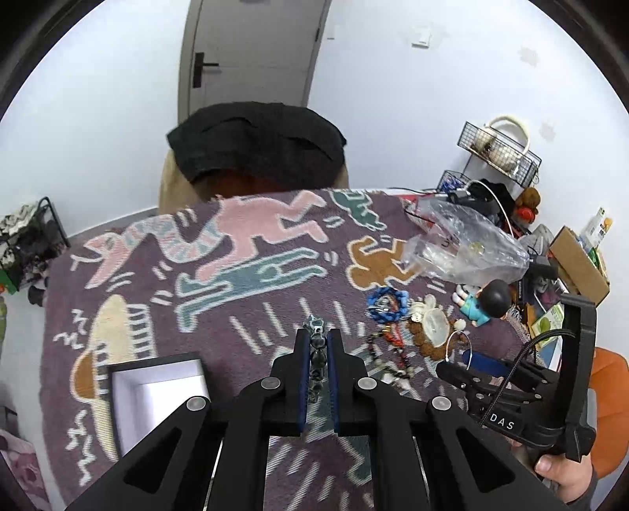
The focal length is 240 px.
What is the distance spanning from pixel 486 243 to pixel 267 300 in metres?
0.42

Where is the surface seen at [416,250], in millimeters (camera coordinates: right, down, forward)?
(179, -41, 409)

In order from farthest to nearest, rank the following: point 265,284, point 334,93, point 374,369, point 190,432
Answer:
point 334,93 → point 265,284 → point 374,369 → point 190,432

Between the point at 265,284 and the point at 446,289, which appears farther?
the point at 446,289

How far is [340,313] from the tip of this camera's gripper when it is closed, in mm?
191

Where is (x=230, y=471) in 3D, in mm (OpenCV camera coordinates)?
(-20, 45, 39)

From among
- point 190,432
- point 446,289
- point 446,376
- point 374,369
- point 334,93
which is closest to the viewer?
point 190,432

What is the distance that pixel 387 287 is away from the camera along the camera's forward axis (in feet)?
1.13

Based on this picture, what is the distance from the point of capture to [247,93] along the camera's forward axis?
116.3 cm

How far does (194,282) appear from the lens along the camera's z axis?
0.30 m

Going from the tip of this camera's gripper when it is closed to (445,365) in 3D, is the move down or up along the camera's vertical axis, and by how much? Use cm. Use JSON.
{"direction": "down", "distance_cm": 5.0}

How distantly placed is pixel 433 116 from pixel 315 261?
862 millimetres

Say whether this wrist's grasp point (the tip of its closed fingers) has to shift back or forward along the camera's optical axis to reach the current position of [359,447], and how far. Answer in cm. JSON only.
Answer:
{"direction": "forward", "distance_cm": 7.1}

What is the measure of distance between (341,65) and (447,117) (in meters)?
0.78

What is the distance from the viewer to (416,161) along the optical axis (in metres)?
0.90

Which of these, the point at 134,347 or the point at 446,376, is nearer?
the point at 446,376

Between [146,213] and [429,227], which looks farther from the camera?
[146,213]

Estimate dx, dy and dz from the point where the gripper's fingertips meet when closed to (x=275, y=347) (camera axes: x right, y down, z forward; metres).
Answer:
(-0.047, 0.050, 0.137)

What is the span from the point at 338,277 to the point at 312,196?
0.18m

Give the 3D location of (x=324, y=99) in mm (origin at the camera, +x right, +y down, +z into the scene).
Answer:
(50, -1101, 1249)

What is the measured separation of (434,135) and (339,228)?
72.6 centimetres

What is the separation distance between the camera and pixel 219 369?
23.4 cm

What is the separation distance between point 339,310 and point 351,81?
1.32 metres

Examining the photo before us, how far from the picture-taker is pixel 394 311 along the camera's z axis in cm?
31.8

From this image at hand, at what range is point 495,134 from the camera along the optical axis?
1.702ft

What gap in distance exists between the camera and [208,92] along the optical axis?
1.03 m

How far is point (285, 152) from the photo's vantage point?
21.59 inches
